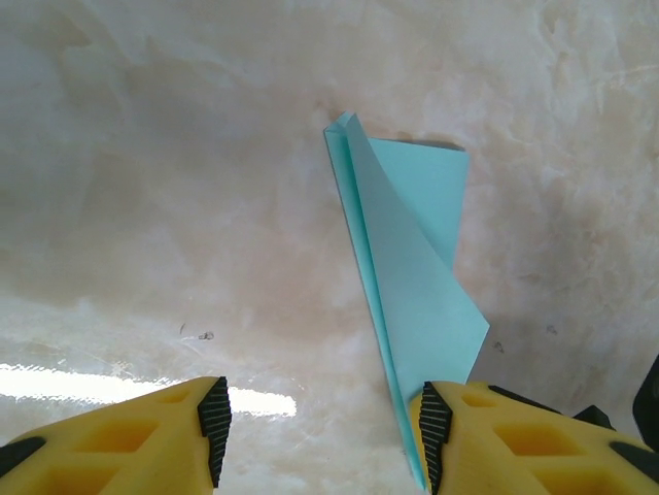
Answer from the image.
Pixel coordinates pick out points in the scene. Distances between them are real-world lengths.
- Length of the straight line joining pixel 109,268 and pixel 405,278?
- ~127 mm
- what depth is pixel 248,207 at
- ~156 mm
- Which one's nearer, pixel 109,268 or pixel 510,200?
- pixel 109,268
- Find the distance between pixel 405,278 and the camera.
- ~196 mm
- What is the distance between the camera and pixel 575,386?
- ~302 mm
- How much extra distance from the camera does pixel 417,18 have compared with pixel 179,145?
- ~36 mm
